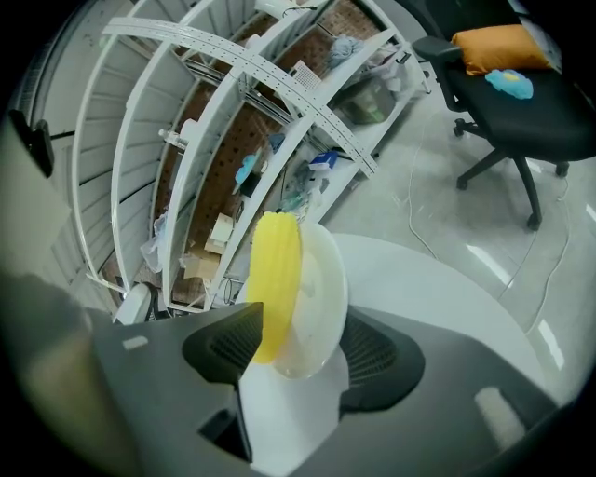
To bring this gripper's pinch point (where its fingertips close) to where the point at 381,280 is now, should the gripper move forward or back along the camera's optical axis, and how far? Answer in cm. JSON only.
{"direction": "back", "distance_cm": 2.0}

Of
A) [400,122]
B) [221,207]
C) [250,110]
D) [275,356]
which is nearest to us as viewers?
[275,356]

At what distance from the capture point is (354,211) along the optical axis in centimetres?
89.2

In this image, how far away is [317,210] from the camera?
3.061 ft

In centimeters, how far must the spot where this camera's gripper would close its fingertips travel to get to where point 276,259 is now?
3.8

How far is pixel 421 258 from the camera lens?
72 millimetres

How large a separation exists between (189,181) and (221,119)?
0.43 metres

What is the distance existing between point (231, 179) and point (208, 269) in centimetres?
81.7

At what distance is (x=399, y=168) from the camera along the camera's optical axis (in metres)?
0.70

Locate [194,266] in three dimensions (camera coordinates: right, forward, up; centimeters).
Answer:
(-79.8, 90.1, -22.9)

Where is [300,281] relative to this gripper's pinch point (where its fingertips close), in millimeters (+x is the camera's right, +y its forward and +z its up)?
(7, 20, 11)

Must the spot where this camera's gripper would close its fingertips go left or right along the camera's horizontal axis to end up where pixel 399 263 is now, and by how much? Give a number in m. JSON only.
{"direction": "right", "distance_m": 0.073}

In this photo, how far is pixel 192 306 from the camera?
1200 millimetres

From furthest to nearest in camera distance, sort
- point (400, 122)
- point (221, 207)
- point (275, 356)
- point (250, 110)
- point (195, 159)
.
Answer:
point (221, 207)
point (250, 110)
point (400, 122)
point (195, 159)
point (275, 356)

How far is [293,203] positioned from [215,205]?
0.81 metres

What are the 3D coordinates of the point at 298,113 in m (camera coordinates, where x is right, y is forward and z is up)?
(-0.011, 0.702, 0.760)

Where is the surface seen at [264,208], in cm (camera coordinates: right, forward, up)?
(-35.2, 136.4, 28.3)

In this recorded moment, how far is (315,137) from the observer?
1077 mm

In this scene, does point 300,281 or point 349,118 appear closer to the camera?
point 300,281

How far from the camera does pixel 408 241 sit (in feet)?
1.88

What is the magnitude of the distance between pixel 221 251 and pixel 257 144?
3.068 feet

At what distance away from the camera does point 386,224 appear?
689 mm

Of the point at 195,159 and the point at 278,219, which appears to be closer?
the point at 278,219

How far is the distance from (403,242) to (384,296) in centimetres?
67.2

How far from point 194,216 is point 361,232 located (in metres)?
1.53

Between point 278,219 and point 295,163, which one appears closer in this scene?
point 278,219

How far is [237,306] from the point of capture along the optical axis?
80mm
